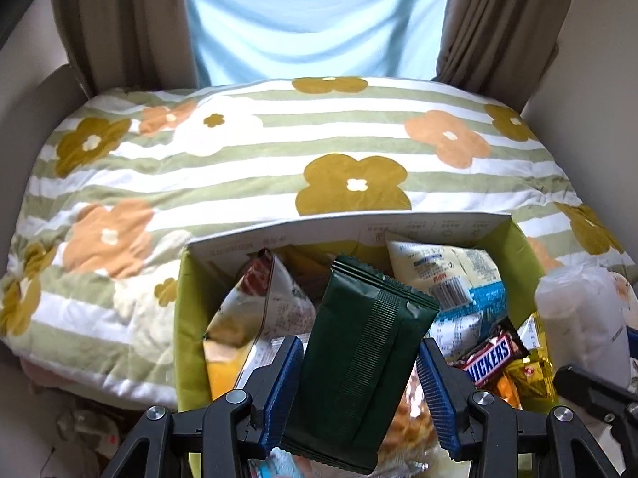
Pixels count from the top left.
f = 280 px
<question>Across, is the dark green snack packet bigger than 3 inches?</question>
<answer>No</answer>
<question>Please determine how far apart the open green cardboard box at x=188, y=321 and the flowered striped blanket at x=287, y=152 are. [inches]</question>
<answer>25.3</answer>
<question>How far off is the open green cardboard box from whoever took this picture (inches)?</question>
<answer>7.3</answer>
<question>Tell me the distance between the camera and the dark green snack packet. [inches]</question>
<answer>4.4</answer>
